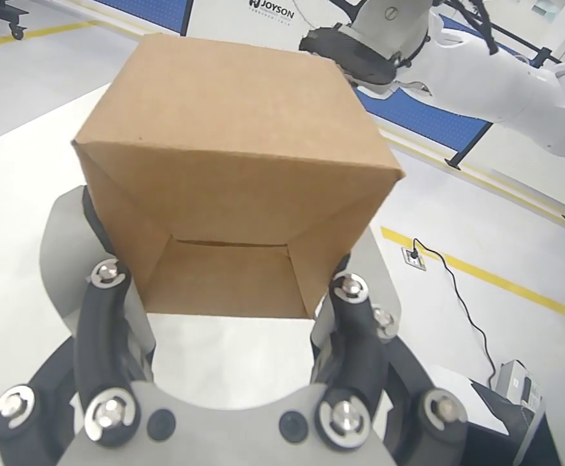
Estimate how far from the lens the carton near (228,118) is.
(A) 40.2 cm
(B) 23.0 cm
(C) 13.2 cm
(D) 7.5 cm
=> D
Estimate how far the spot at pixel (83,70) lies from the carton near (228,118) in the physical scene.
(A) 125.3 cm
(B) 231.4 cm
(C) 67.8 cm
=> B
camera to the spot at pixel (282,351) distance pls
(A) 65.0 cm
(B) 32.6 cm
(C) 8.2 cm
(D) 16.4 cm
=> B
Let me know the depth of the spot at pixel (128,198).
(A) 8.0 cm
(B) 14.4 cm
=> A
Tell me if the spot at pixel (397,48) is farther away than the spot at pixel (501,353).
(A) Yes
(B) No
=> B
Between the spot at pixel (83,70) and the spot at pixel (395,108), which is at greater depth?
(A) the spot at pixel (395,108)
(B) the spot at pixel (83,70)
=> A
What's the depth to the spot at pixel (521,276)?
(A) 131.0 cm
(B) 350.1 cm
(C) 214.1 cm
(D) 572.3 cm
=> C
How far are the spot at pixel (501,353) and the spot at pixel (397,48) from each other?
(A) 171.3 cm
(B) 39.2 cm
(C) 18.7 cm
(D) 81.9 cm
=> A
